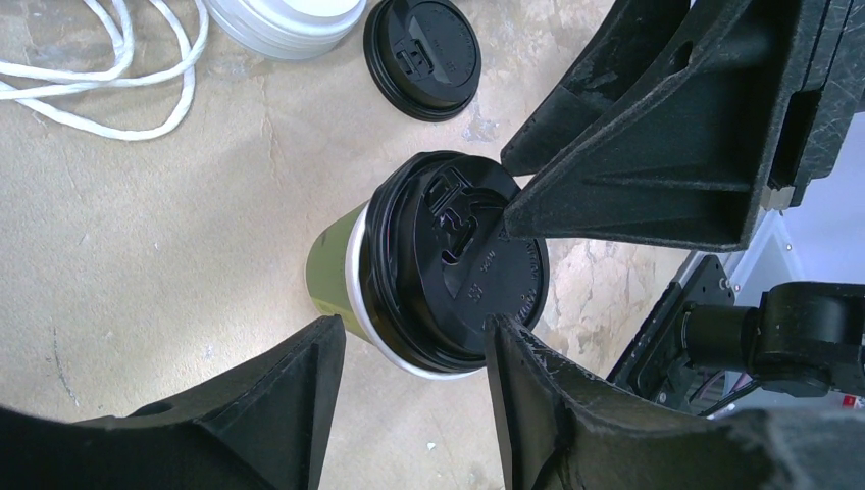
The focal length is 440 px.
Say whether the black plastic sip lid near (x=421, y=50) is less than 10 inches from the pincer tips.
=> Yep.
